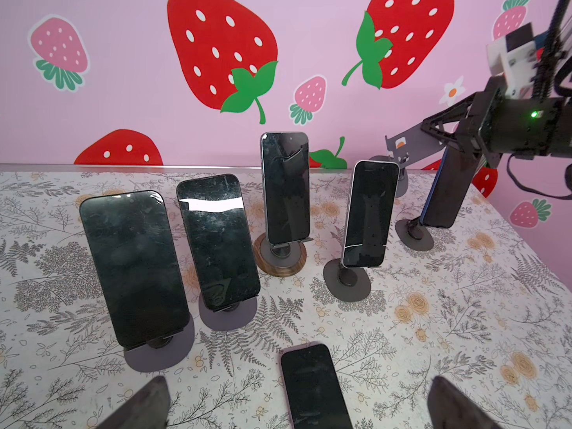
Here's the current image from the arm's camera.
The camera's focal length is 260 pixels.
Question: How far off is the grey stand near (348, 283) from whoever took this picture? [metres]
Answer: Approximately 0.447 m.

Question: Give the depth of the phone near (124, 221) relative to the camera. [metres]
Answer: Approximately 0.261 m.

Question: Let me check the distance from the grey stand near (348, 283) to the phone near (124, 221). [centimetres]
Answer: Approximately 32.8 cm.

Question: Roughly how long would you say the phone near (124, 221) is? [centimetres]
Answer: Approximately 14.7 cm.

